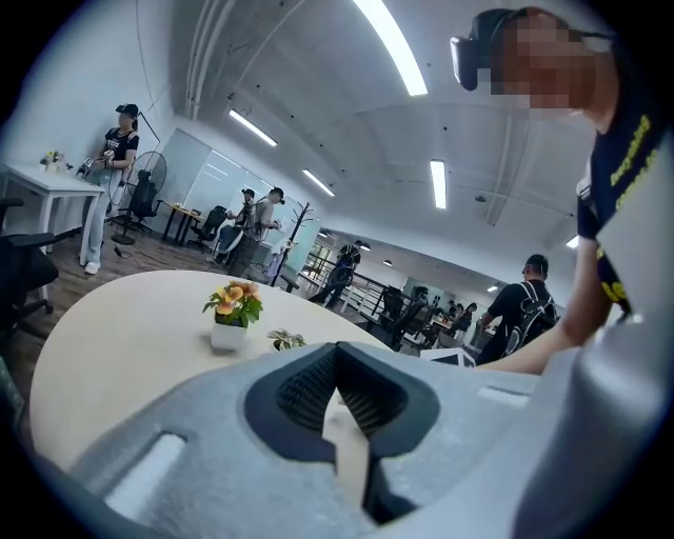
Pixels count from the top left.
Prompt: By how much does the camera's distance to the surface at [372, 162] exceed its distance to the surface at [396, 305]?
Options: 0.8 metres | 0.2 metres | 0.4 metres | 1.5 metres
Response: 0.8 metres

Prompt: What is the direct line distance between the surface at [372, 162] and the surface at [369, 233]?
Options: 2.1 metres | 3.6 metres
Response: 2.1 metres

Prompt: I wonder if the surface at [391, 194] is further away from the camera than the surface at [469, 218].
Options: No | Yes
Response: Yes

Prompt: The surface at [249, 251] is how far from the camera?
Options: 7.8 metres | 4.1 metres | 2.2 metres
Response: 2.2 metres

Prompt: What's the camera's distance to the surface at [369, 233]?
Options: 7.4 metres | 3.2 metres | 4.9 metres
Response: 4.9 metres

